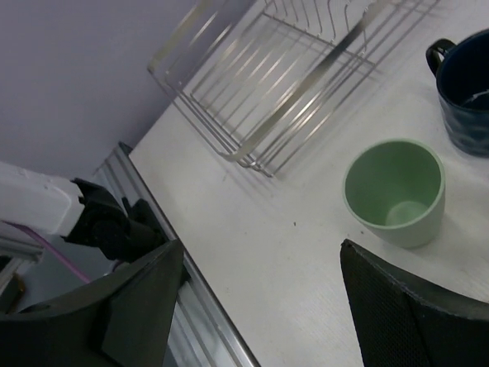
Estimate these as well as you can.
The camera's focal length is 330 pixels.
**Question:** can u tell if the glossy navy mug is left or right of gripper
**Answer:** Right.

**Question:** can u tell if the matte mint green cup is left or right of gripper
**Answer:** Right.

**Question:** how much further forward from the fingertips to the matte mint green cup
**Answer:** 5.5 inches.

